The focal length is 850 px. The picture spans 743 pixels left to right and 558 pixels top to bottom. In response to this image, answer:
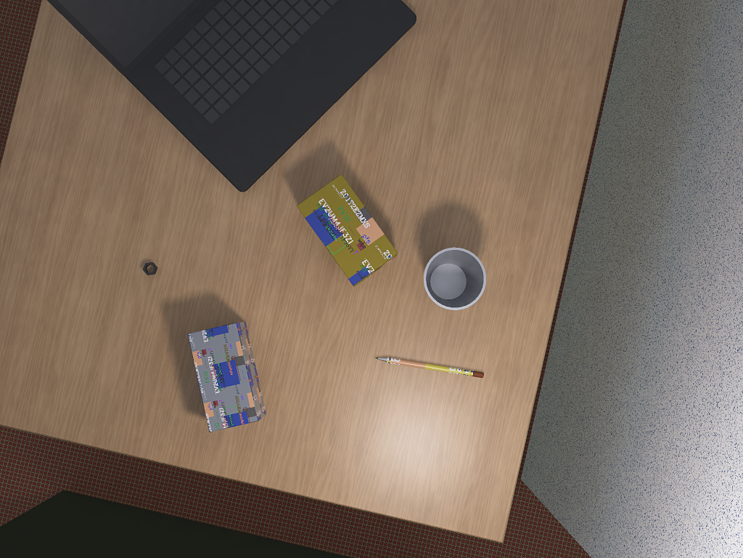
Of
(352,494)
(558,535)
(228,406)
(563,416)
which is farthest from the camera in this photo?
(558,535)

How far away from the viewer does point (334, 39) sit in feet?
3.77

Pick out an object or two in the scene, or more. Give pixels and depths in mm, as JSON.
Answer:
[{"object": "cup", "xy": [454, 278], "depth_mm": 1143}]

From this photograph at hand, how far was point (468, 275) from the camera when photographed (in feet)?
3.70

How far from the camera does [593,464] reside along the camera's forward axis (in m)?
1.31

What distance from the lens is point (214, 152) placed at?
114.1cm

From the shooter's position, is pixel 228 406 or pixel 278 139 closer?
pixel 228 406

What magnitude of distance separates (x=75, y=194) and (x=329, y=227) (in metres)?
0.36

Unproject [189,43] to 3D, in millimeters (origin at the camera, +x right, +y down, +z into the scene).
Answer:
(-246, -318, 1147)

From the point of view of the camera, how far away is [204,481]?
178.8 cm

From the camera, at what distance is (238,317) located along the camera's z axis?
1.14 m

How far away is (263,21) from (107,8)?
0.20 metres

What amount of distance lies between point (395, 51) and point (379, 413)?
48.9 centimetres

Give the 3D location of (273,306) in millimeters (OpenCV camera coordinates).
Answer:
(-132, 37, 1145)

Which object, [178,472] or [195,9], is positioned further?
[178,472]

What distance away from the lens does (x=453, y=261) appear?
1125 mm

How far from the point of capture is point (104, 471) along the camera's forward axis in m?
1.79

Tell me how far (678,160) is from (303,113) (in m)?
0.55
